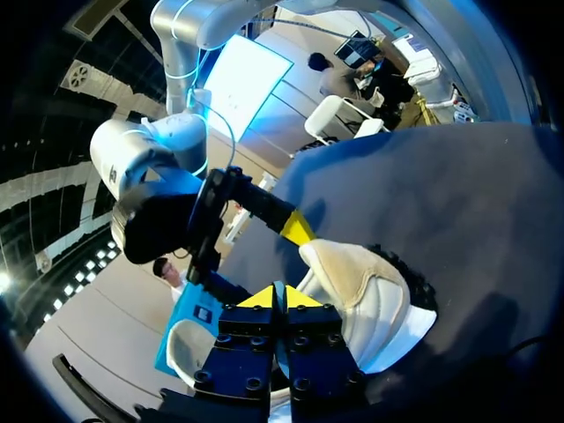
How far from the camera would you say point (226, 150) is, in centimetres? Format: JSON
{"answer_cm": 211.4}
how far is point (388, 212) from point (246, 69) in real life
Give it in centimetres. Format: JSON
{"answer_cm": 175.7}
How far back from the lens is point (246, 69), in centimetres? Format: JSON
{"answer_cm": 128.2}
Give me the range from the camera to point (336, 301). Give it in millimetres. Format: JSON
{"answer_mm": 91}
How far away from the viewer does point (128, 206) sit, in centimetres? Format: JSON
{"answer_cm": 9.9}
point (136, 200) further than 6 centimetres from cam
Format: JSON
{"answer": true}
